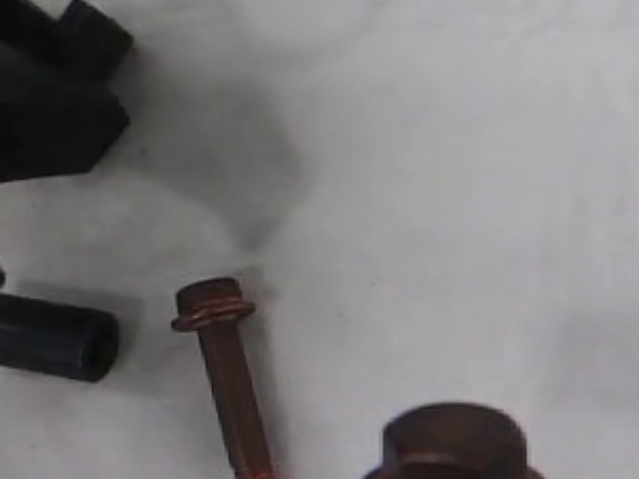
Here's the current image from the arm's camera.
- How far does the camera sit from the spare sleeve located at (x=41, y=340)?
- It's about 10.4 in away.
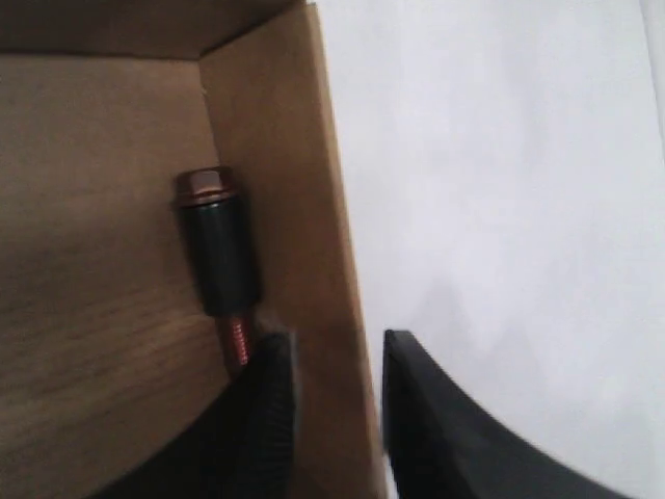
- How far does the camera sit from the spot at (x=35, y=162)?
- It's about 5.2 in away.
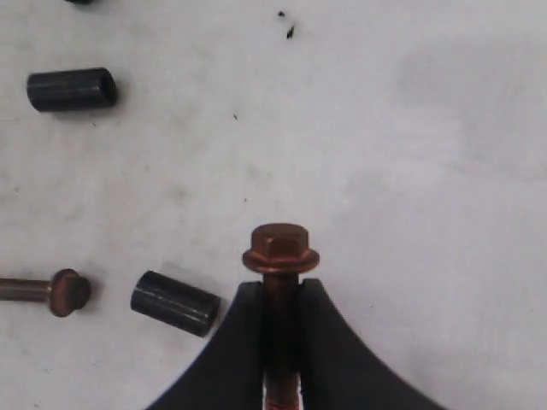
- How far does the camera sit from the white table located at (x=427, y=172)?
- It's about 6.7 in away.
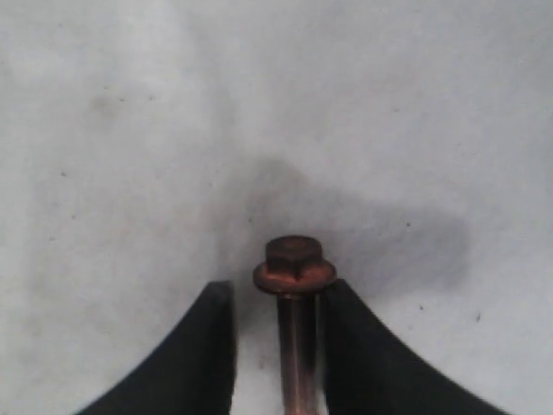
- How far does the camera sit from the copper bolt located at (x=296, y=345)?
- It's about 4.5 in away.
